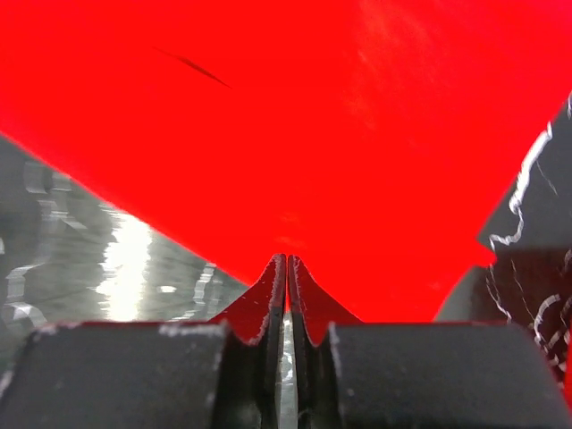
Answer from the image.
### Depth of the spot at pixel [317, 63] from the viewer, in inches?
7.5in

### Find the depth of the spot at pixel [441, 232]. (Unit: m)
0.212m

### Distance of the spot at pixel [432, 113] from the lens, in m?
0.199m

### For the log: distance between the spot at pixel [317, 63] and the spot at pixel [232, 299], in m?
0.147m

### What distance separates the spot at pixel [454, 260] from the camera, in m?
0.215m

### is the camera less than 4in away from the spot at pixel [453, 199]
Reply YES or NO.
NO

